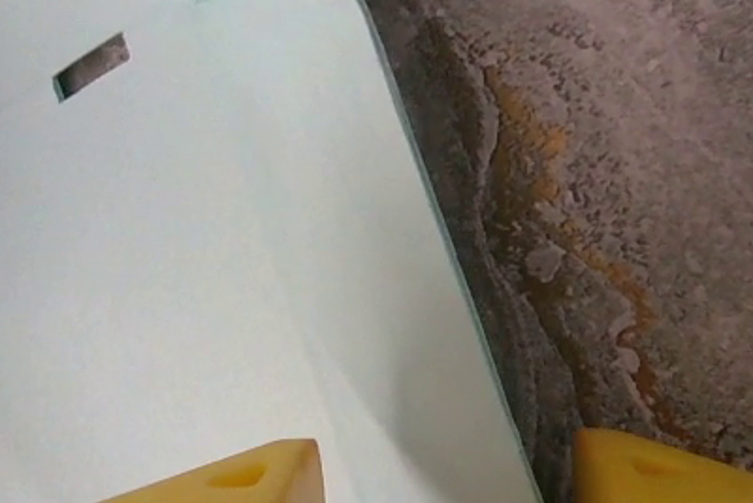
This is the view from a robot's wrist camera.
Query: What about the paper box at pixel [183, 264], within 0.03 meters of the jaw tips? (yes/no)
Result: no
